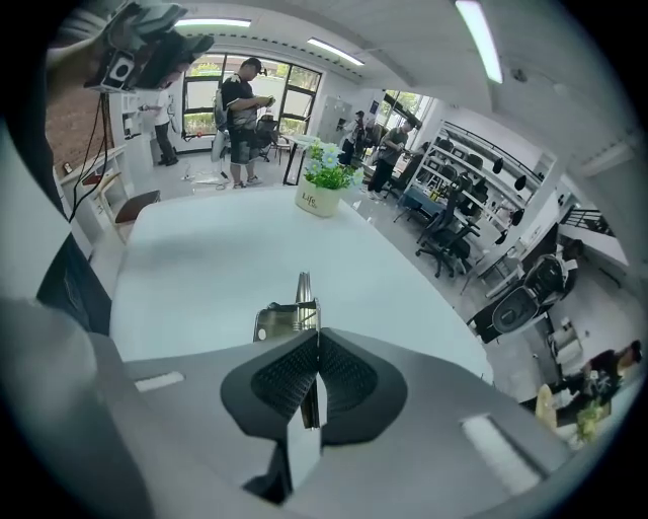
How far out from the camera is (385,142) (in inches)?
86.16

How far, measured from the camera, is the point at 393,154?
2.299 m

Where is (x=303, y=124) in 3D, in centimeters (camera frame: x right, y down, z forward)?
(-55.2, -402.8, 388.2)

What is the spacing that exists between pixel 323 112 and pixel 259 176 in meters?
2.905

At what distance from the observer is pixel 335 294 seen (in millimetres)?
260

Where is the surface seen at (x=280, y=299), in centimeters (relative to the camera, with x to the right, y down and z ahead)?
(-6.2, 6.9, 22.7)

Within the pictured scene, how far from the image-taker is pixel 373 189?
9.820 feet

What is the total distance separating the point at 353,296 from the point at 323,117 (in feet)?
16.217

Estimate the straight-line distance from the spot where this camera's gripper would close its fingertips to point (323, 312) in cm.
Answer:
13.1

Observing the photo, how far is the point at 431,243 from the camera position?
6.757ft

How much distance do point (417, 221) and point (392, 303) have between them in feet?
10.103

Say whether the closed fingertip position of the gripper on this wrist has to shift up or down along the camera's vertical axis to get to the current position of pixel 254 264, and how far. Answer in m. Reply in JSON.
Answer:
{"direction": "up", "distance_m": 0.037}

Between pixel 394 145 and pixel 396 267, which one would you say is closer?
pixel 396 267

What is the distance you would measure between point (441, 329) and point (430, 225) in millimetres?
2104

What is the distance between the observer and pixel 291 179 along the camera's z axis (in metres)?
2.427

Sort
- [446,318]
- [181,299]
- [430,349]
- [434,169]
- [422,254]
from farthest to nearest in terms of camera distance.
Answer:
1. [434,169]
2. [422,254]
3. [446,318]
4. [430,349]
5. [181,299]

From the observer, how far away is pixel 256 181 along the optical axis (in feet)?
6.981

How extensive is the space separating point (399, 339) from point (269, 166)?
3403mm

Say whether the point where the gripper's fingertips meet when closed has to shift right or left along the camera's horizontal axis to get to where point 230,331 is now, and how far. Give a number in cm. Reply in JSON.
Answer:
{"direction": "left", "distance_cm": 11.3}

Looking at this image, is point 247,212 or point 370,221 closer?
point 247,212

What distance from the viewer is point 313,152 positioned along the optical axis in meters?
0.338

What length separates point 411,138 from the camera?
16.768ft

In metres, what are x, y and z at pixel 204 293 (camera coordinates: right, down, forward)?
(-0.177, 0.058, 0.195)

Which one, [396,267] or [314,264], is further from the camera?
[396,267]

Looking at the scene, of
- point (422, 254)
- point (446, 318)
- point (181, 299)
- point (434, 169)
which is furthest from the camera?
point (434, 169)

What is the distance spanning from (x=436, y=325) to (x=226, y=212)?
21.14 inches

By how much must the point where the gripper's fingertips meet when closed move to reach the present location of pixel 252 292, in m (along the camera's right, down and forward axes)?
(-0.099, 0.005, 0.115)
